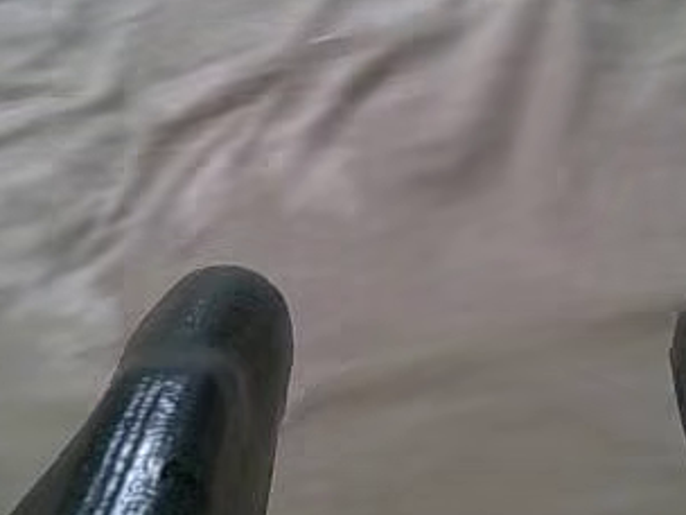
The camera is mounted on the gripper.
Q: Estimate the camera's range to the spot at pixel (1, 369).
A: 29.8 cm
Q: Give an estimate of the distance between the spot at pixel (387, 479) and the spot at pixel (174, 475).
A: 20.2 cm
Q: How far back from the lens is the spot at pixel (197, 321)?
A: 8.5 cm
